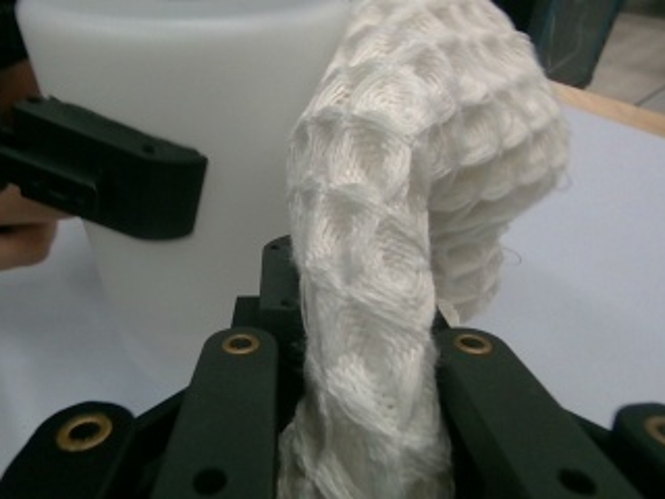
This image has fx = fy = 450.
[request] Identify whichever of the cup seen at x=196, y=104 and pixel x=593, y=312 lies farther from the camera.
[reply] pixel x=593, y=312
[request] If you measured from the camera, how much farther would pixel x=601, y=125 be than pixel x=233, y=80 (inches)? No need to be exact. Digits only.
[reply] 10
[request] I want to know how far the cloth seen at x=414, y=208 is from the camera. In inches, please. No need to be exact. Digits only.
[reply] 3
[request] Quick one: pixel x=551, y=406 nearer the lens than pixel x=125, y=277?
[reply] yes
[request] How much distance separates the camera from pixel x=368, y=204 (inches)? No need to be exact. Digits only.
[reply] 3
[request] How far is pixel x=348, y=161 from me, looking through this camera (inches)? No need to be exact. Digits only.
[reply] 3
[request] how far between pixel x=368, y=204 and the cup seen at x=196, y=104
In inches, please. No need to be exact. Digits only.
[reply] 2
